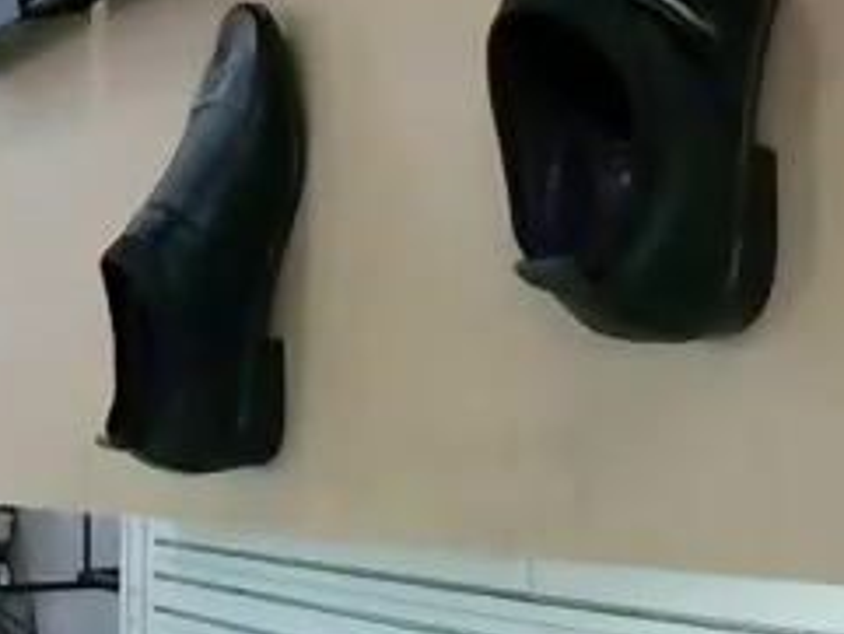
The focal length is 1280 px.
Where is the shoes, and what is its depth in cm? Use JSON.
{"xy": [201, 243], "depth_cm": 67.7}
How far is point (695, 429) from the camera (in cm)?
51.1
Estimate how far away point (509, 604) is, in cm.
78.3
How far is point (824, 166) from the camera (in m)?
0.461
